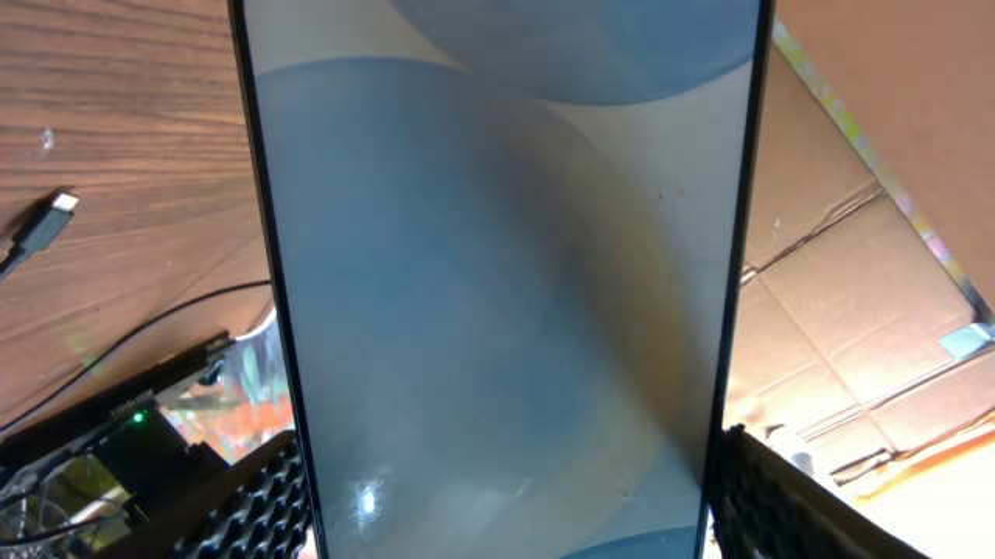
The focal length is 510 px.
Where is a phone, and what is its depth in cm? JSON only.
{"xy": [506, 140], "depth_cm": 7.8}
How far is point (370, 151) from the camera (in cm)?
7.8
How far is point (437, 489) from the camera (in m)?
0.10
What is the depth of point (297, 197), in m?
0.08
